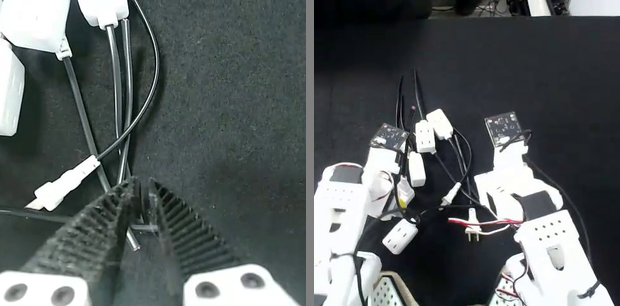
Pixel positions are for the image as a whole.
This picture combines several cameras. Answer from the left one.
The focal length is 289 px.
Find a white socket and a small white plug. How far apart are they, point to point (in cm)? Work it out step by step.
White socket: pixel (105, 9), depth ~ 17.1 cm
Small white plug: pixel (64, 185), depth ~ 16.8 cm
Difference across the image ~ 10.5 cm
Depth difference = 17.1 - 16.8 = 0.3 cm
Straight-line distance = sqrt(difference across the image**2 + depth difference**2) = sqrt(10.5**2 + 0.3**2) = 10.5 cm
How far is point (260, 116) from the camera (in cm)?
18.1
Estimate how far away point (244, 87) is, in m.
0.183
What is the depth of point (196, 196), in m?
0.179
